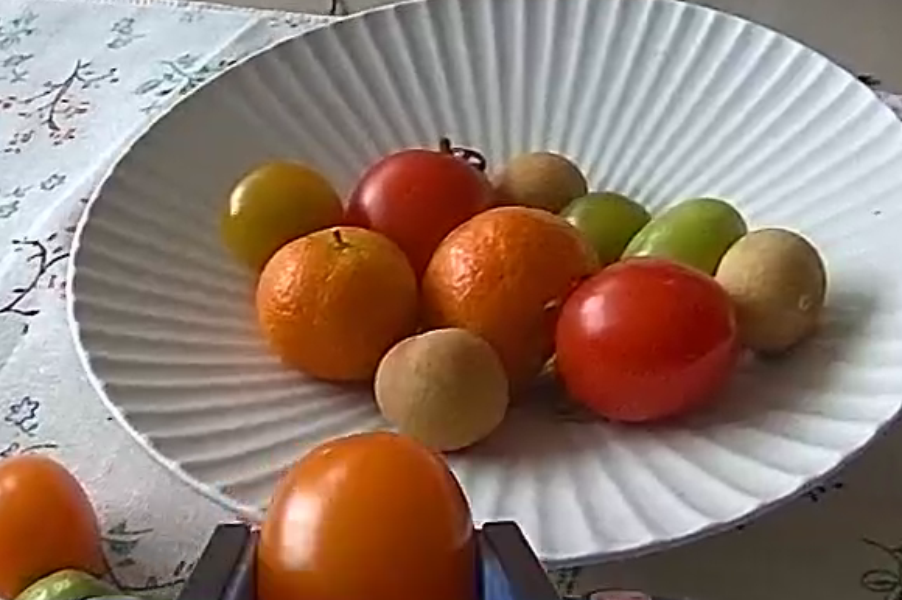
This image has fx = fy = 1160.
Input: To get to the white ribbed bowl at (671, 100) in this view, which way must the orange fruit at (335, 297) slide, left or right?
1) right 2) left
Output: 1
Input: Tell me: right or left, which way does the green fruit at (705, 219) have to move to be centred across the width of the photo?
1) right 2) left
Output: 2
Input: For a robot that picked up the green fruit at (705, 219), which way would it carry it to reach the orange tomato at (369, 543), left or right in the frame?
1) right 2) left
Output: 2
